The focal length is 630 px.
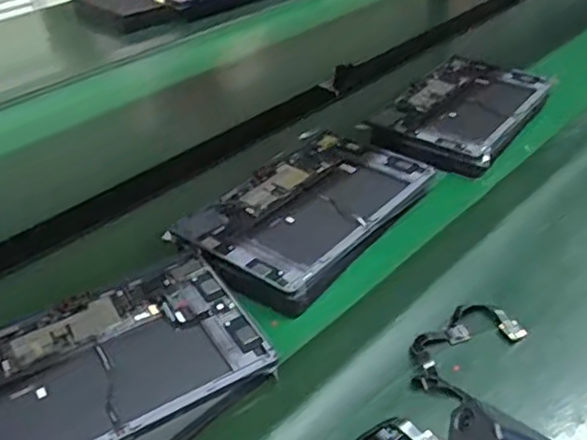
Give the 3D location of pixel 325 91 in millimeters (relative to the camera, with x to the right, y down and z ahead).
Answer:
(48, -187, 922)

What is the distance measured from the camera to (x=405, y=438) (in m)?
0.455

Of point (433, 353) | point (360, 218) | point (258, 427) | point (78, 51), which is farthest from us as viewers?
point (78, 51)

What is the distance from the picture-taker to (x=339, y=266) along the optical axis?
1.940 ft

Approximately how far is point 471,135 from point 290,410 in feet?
1.433

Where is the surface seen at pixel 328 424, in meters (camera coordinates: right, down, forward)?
(0.027, 0.154, 0.467)

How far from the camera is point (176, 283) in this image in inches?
22.90

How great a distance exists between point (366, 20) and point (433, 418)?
5.008ft

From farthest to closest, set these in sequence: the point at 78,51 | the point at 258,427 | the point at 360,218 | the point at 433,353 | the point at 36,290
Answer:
1. the point at 78,51
2. the point at 36,290
3. the point at 360,218
4. the point at 433,353
5. the point at 258,427

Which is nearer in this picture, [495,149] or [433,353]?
[433,353]

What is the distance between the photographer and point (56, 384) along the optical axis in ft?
1.633

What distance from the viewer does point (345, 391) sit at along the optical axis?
493 millimetres

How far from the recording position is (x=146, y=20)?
1.174m

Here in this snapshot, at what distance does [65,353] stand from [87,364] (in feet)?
0.078

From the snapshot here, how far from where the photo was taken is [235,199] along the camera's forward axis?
0.680 m

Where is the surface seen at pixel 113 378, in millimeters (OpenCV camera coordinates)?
(-138, 124, 498)

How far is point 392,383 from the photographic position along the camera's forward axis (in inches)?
19.65

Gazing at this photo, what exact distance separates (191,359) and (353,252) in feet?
0.612

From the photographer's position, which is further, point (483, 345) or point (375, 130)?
point (375, 130)

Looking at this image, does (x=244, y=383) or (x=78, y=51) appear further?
(x=78, y=51)

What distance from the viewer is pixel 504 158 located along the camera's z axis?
2.455 feet

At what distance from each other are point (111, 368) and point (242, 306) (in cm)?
11.8
